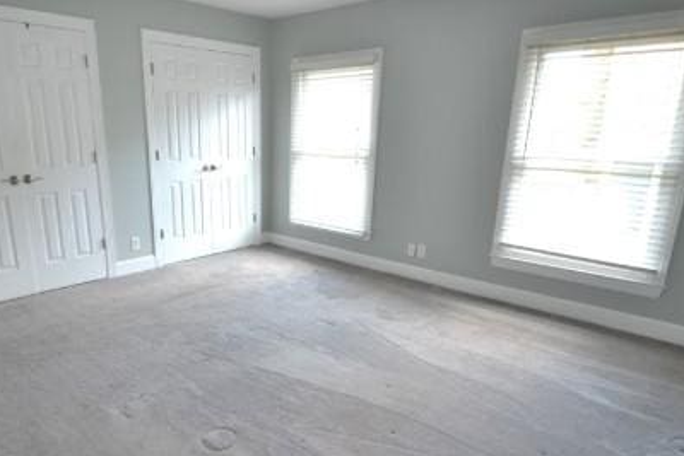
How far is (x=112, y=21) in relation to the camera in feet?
12.8

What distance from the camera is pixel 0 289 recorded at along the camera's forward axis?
11.1ft

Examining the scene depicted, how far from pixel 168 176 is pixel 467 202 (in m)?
2.94

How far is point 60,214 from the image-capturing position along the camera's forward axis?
3713mm

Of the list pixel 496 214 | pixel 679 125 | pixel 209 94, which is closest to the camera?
pixel 679 125

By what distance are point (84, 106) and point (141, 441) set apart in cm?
305

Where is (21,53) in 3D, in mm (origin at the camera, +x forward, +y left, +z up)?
(3343, 2536, 1377)

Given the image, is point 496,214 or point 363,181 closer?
point 496,214

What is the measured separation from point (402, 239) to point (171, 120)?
2.64 m

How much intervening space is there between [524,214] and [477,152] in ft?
2.11

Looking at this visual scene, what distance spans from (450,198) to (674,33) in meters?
1.80

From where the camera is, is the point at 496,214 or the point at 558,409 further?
the point at 496,214

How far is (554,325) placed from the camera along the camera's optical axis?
366cm

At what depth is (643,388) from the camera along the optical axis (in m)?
2.82

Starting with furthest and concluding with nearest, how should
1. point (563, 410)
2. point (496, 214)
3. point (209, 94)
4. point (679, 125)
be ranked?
1. point (209, 94)
2. point (496, 214)
3. point (679, 125)
4. point (563, 410)

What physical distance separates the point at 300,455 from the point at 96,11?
3933mm

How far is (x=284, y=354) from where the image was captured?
291 cm

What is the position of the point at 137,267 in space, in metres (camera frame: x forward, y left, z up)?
(4.36, 2.10, -0.40)

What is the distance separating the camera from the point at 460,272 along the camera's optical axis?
429 centimetres

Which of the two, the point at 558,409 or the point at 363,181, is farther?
the point at 363,181

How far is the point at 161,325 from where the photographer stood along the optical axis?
3.21m

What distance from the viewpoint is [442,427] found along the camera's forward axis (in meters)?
2.29

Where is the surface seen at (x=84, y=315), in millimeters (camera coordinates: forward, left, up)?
(3295, 2043, -691)
